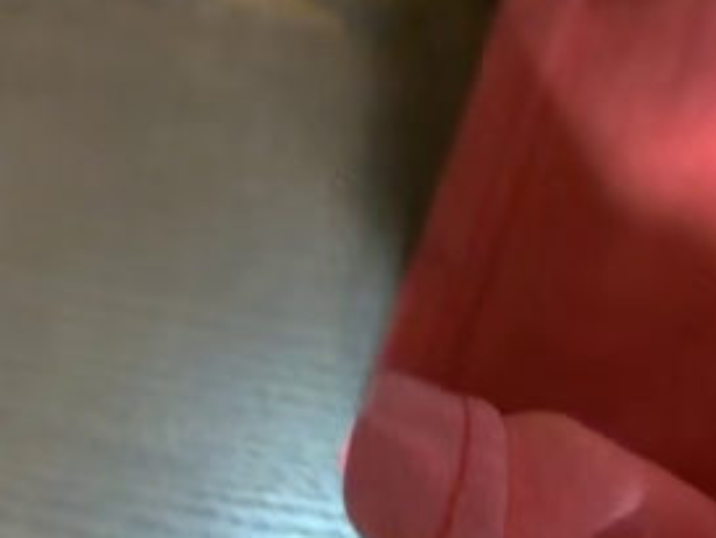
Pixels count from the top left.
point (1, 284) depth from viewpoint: 0.22 m
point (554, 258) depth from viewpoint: 0.19 m
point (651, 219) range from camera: 0.19 m
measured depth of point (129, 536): 0.22 m
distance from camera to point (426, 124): 0.21 m
